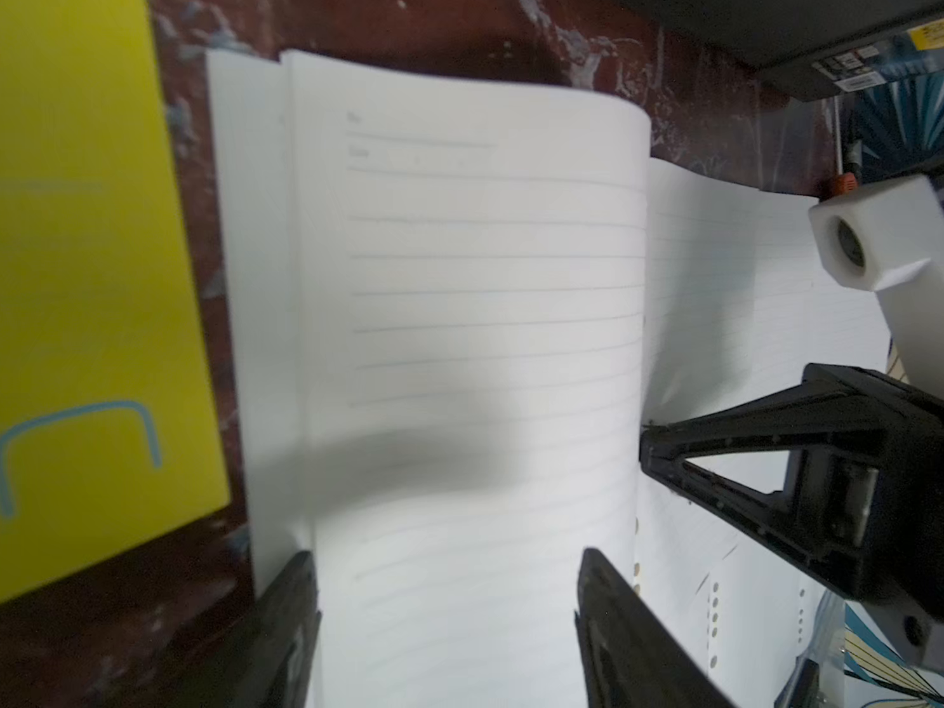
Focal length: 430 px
As the camera sees it, are both 'the gripper isn't right of the page seen at (741, 601)' and 'the page seen at (741, 601) isn't left of the gripper' true?
Answer: yes
To push the notebook seen at (500, 288) closer to the page seen at (741, 601), which way in the camera image should the gripper shove it, right or left?
Answer: right
If the camera's near clipping plane were pushed steadily outward, which of the notebook seen at (500, 288) or the page seen at (741, 601) would get clipped first?
Answer: the notebook
If the camera focused exactly on the notebook seen at (500, 288), would the page seen at (741, 601) be blurred because it lies behind the focus or in front of the focus?
Answer: behind the focus
